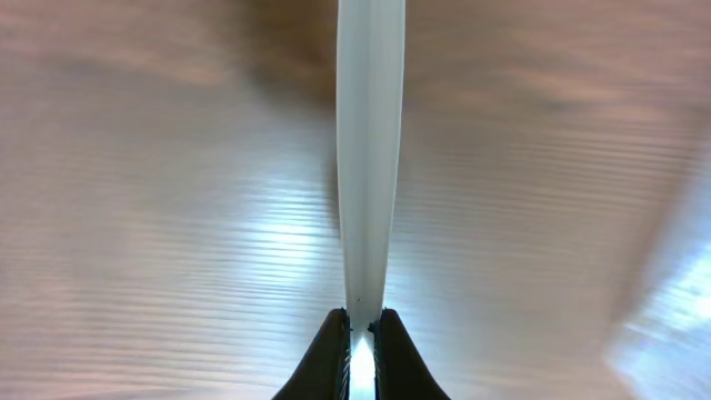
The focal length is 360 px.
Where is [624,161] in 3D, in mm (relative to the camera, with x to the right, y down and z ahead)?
(152, -22, 204)

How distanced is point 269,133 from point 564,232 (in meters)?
0.180

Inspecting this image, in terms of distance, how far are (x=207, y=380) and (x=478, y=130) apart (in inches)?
8.62

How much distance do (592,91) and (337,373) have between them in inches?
7.74

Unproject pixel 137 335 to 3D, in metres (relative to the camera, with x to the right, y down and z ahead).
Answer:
(-0.128, 0.078, 0.207)

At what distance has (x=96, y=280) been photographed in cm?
19.3

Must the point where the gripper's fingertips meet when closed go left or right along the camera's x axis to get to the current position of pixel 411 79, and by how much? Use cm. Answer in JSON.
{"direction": "right", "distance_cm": 2.7}

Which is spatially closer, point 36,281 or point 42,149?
point 42,149

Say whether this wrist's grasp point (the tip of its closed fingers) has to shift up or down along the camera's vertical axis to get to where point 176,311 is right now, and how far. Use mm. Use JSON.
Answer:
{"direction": "down", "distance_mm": 30}

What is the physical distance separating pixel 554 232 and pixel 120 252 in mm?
245

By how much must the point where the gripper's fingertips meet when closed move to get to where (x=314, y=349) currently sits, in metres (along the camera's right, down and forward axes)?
(-0.008, -0.004, -0.023)

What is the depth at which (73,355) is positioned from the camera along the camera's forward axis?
0.207m

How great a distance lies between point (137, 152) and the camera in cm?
17.3

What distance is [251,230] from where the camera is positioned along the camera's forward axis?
0.193m

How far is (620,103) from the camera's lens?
0.192m

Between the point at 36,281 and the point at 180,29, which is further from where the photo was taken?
the point at 36,281

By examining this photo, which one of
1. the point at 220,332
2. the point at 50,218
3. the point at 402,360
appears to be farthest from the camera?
the point at 220,332

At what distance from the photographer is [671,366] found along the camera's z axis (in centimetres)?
26.3

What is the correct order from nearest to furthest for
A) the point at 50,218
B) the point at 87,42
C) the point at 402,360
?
the point at 402,360, the point at 87,42, the point at 50,218

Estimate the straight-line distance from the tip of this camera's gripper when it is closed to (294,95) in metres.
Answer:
0.118

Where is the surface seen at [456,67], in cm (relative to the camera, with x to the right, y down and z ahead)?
(4.8, -6.5, 17.6)

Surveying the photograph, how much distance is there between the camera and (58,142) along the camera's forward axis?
0.168m

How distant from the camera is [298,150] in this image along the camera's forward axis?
0.181 m

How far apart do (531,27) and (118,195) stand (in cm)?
22.0

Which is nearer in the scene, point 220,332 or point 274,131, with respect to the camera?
point 274,131

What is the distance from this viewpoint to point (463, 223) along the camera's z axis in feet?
0.675

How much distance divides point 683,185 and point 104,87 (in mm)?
316
